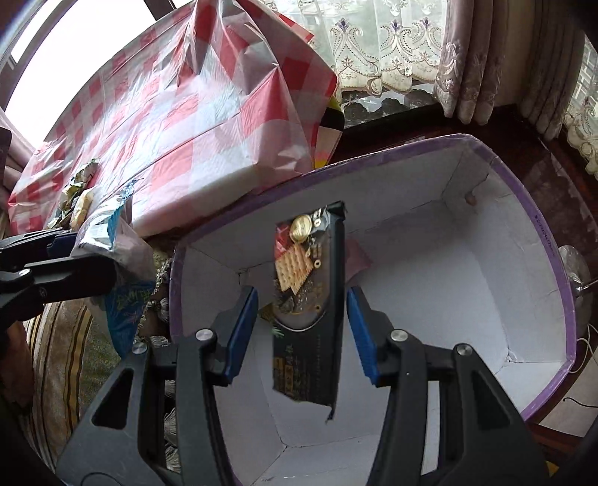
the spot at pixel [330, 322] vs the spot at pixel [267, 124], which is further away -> spot at pixel [267, 124]
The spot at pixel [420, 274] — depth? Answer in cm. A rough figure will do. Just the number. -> 23
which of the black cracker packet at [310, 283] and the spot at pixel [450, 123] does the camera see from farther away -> spot at pixel [450, 123]
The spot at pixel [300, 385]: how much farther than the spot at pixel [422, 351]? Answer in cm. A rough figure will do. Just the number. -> 3
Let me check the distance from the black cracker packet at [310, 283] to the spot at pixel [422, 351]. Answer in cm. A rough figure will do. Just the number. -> 6
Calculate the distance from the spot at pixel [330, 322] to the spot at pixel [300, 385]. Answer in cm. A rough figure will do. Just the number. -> 4
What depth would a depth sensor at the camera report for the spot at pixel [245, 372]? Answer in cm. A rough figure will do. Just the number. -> 21
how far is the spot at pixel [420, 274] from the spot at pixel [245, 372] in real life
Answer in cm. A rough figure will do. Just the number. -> 22
